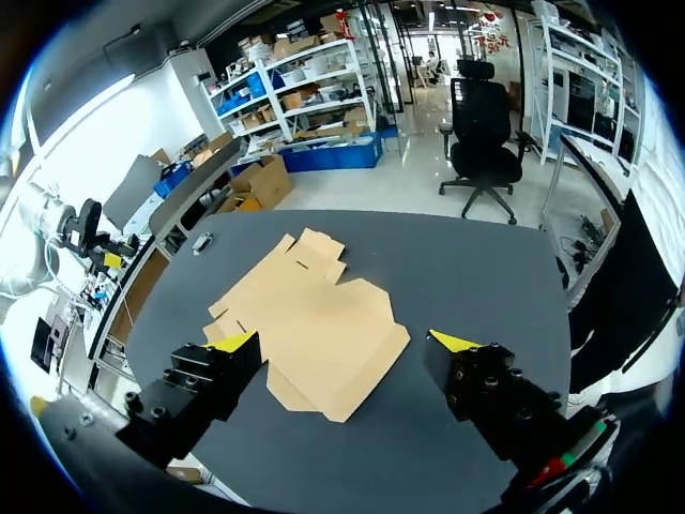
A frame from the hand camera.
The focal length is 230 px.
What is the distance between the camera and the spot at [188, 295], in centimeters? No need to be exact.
Roughly 54 cm from the viewpoint.
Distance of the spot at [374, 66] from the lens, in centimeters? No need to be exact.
Somewhere near 177 cm.
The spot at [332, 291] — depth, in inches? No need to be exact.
17 in, roughly.
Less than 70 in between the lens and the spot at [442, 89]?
no
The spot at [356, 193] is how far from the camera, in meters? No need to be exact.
Estimated at 1.93 m.
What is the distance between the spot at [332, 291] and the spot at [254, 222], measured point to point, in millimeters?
Best guess: 411 mm.
